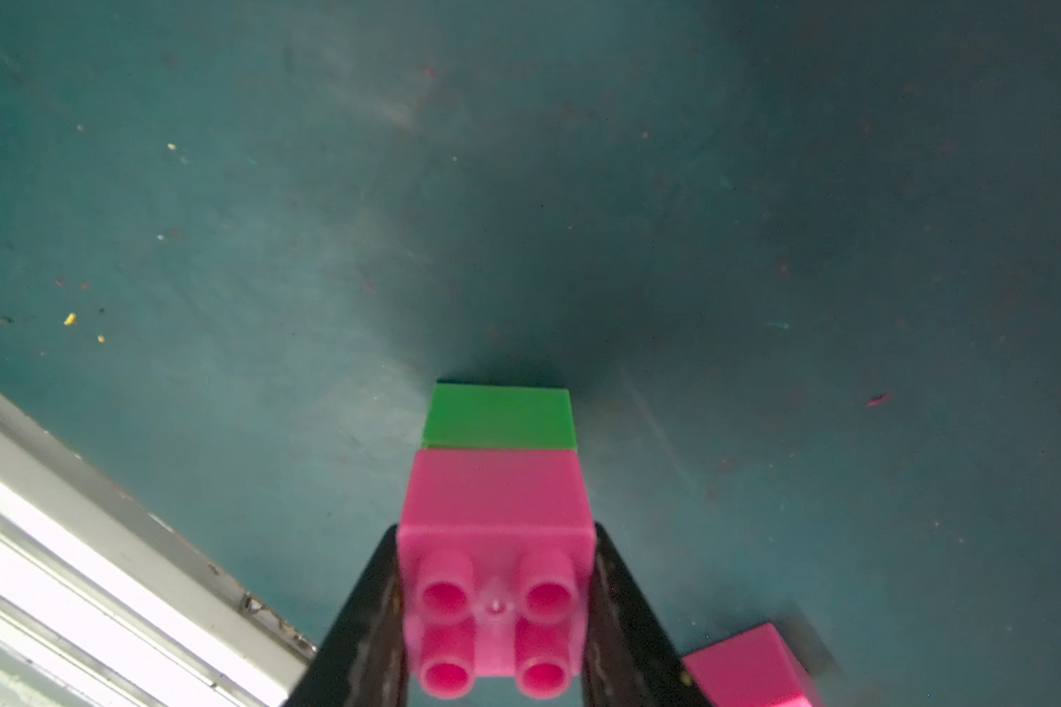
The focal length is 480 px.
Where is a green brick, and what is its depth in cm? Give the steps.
Location: (498, 417)
Edges: (427, 415), (573, 418)
Size in the image = sqrt((573 - 427)^2 + (418 - 415)^2) = 146 px
Real size: about 3.1 cm
Distance from the camera = focal length * real size / size in the image = 480 * 3.1 / 146 = 10.2 cm
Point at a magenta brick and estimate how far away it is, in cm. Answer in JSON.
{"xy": [495, 572], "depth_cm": 7.6}
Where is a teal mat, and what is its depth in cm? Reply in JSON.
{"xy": [306, 160], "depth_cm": 9.9}
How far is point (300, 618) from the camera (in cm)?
14.7
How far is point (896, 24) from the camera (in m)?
0.086
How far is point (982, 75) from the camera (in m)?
0.088
